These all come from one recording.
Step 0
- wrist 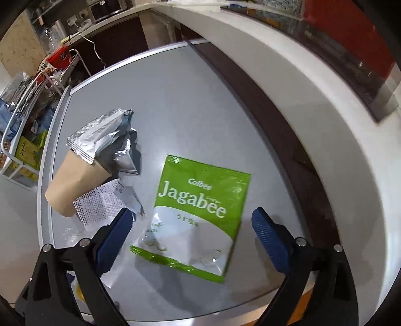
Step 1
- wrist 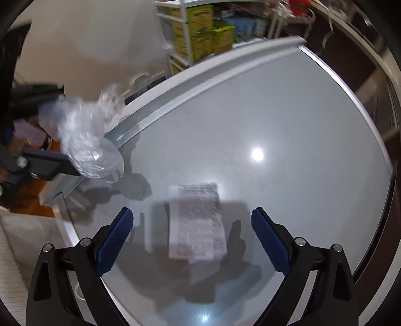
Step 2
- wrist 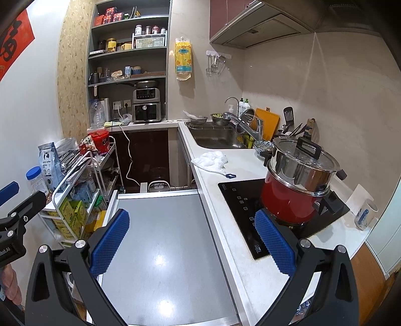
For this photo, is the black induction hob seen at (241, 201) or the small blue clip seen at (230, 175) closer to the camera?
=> black induction hob
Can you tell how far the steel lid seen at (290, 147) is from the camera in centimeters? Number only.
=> 34.9
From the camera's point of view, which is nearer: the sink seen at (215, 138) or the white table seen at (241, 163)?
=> white table
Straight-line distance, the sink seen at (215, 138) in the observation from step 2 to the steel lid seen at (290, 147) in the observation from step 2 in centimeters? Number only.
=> 103.3
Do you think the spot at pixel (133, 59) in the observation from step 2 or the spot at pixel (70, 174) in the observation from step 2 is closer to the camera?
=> spot at pixel (70, 174) in the observation from step 2
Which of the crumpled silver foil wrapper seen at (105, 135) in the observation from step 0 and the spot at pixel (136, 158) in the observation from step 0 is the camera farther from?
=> spot at pixel (136, 158) in the observation from step 0
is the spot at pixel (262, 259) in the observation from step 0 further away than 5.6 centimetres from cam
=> yep
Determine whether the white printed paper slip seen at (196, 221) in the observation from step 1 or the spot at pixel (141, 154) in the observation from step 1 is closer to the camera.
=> white printed paper slip seen at (196, 221) in the observation from step 1
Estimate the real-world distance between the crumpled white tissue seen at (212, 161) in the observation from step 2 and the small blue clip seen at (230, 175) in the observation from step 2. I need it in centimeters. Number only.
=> 11.3
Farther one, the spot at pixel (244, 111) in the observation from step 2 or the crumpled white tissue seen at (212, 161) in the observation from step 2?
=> spot at pixel (244, 111) in the observation from step 2
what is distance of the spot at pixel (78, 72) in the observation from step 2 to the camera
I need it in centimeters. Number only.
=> 83.1
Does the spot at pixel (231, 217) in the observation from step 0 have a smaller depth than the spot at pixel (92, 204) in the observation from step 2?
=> yep
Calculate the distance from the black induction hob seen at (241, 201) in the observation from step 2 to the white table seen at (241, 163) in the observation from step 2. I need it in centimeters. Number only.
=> 26.7
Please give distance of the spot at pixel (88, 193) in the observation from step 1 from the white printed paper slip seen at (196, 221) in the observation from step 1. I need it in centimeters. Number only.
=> 13.1
